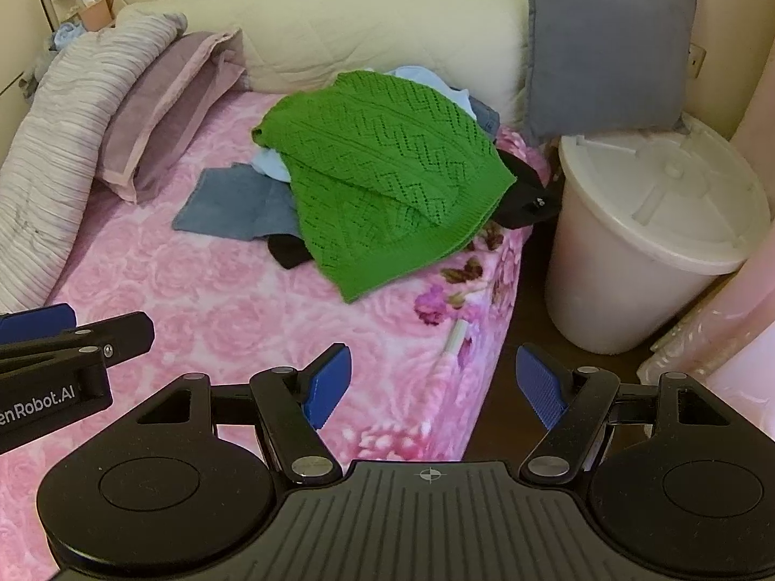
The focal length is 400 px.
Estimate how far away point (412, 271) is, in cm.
58.5
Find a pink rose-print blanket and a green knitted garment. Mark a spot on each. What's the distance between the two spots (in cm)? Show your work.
Pink rose-print blanket: pixel (229, 314), depth: about 57.4 cm
Green knitted garment: pixel (396, 178), depth: about 53.5 cm
Difference in the image plane: about 33.4 cm
Depth difference = 57.4 - 53.5 = 3.9 cm
Total distance = sqrt(difference in the image plane^2 + depth difference^2) = sqrt(33.4^2 + 3.9^2) = 33.6 cm
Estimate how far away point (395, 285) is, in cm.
57.7
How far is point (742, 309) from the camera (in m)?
0.581
